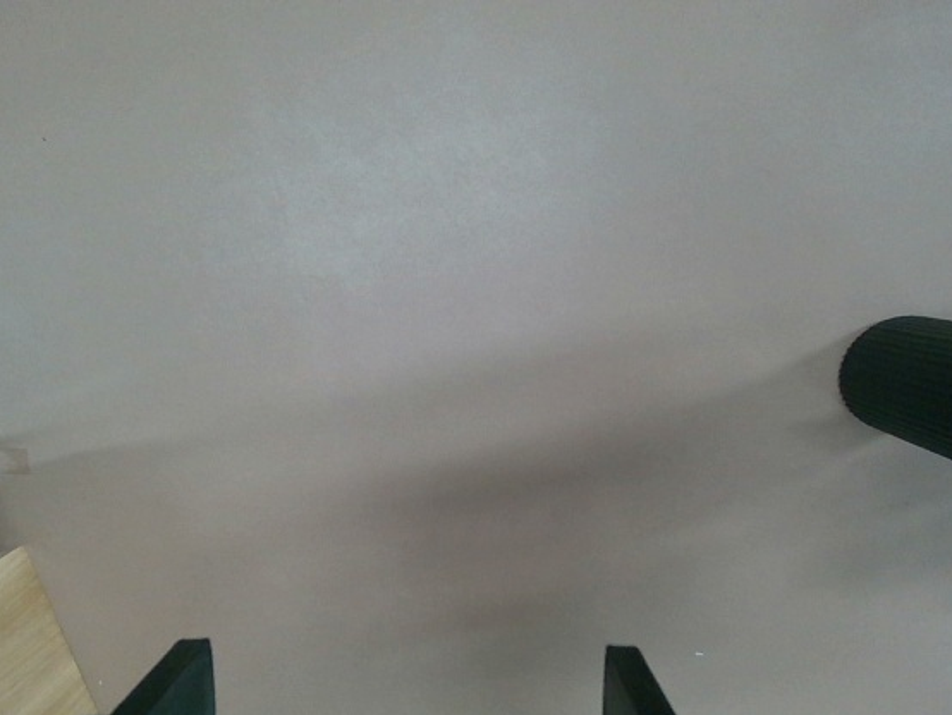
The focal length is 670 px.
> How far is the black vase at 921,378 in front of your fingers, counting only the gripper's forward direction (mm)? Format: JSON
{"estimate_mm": 282}
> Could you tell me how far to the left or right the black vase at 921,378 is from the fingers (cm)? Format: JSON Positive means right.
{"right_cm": 32}
